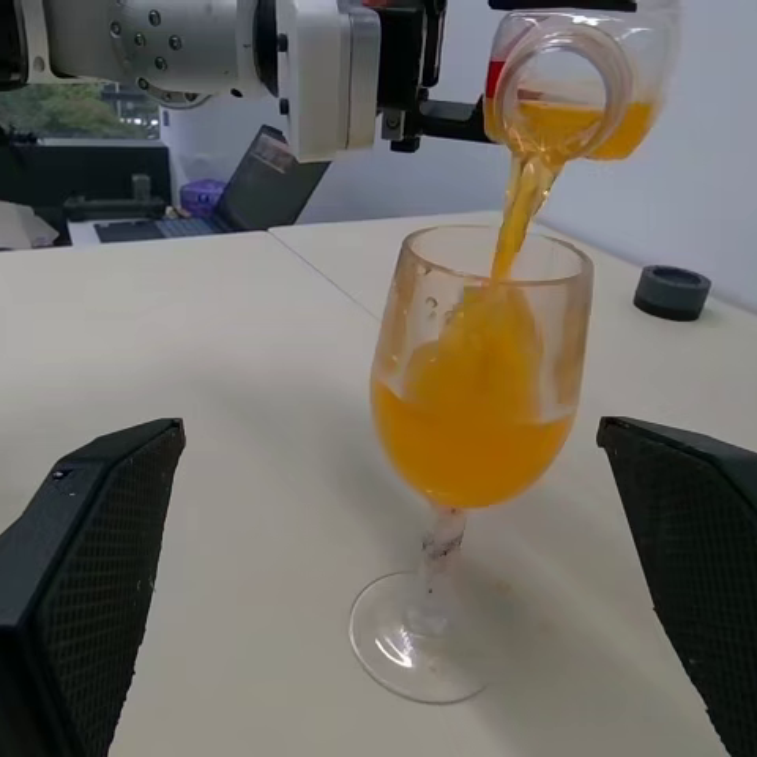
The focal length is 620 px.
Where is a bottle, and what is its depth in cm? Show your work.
Position in the image: (549, 95)
Edge pixels: (488, 82), (666, 82)
Size in the image = 666 − 488 = 178 px
Real size ≈ 5.6 cm
Depth = focal length × real size ÷ size in the image = 620 × 5.6 ÷ 178 = 19.5 cm
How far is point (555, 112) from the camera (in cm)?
19.9
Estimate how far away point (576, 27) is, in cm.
18.7
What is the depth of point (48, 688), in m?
0.06
